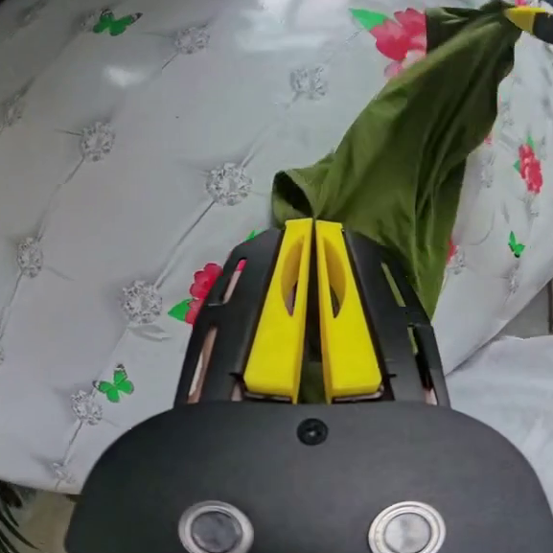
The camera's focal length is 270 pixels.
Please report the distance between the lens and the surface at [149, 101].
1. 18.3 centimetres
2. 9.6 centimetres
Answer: 1
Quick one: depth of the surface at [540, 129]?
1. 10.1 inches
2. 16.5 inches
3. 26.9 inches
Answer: 1
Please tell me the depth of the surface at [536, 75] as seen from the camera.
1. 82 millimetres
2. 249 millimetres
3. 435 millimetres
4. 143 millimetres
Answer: 2
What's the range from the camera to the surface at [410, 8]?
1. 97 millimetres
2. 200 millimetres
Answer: 2
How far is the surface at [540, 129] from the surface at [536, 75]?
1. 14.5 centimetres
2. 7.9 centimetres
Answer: 1
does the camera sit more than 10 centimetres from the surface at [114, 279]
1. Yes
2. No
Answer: 1
